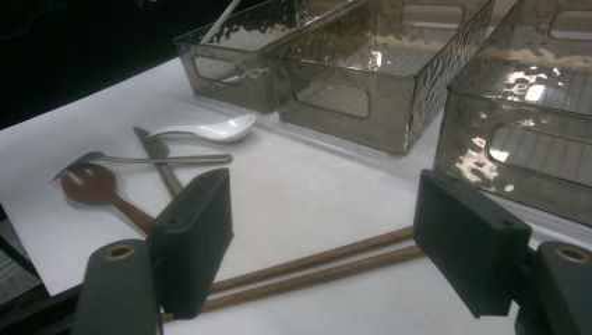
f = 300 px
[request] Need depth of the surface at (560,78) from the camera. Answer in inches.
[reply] ~13.4 inches
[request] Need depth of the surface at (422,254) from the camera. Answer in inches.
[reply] ~7.8 inches
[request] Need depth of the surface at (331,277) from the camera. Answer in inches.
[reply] ~7.6 inches
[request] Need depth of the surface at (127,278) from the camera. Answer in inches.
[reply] ~2.3 inches
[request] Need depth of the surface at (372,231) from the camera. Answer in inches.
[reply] ~8.6 inches
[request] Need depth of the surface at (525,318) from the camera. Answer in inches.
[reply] ~2.4 inches
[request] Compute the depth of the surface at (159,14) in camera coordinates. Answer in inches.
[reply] ~22.5 inches
